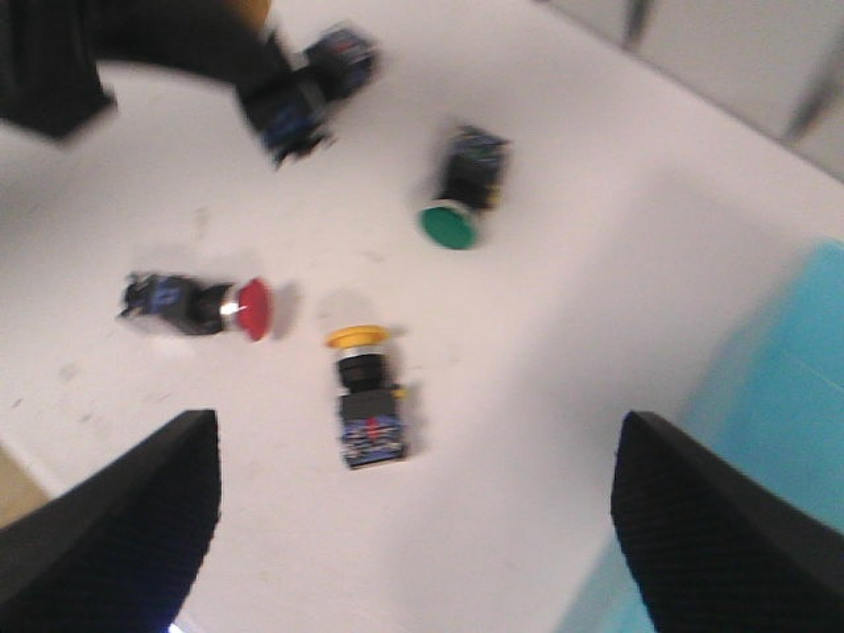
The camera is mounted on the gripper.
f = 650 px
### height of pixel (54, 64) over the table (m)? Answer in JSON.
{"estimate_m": 0.264}

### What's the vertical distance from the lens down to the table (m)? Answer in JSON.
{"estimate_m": 0.396}

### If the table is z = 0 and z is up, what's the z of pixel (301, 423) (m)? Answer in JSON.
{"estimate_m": 0.000}

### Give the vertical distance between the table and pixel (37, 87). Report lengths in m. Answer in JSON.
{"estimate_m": 0.262}

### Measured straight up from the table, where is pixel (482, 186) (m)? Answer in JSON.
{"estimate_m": 0.025}

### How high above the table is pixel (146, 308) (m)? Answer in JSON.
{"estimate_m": 0.038}

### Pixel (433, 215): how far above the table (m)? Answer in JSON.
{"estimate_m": 0.027}

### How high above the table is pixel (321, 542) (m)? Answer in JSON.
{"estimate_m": 0.000}

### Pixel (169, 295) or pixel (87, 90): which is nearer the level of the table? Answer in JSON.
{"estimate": "pixel (169, 295)"}

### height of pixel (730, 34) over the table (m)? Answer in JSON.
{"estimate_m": 0.072}

